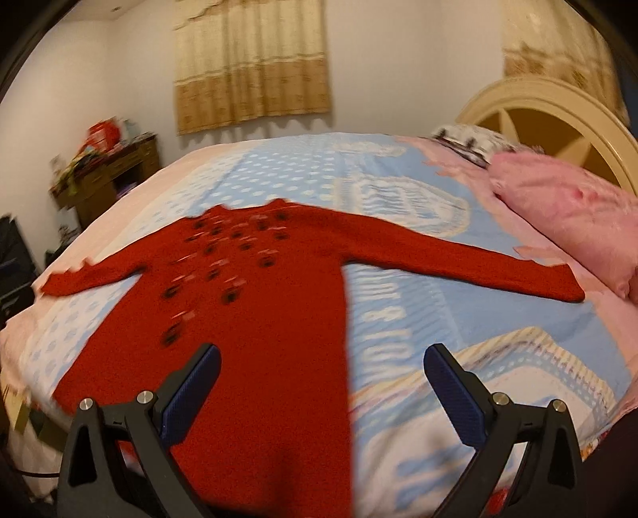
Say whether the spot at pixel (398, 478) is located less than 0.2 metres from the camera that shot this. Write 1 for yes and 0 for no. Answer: 1
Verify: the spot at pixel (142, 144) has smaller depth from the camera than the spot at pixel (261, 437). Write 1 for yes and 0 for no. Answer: 0
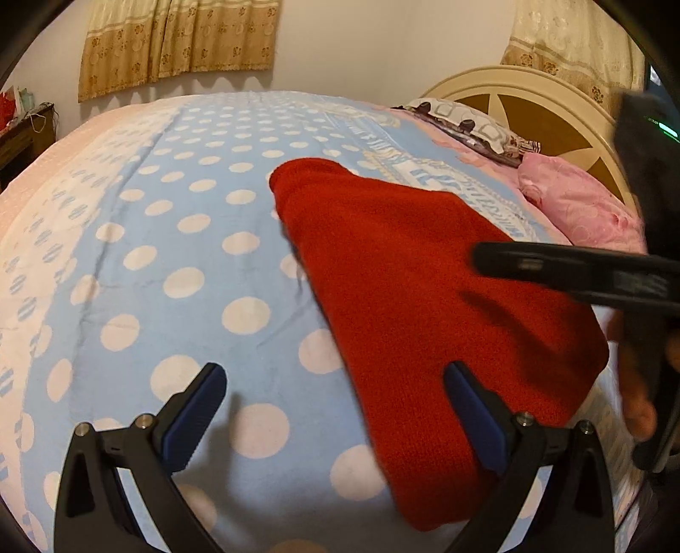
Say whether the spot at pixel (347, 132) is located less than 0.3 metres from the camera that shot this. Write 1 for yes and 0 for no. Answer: 0
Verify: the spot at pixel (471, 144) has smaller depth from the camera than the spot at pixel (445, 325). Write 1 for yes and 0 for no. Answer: 0
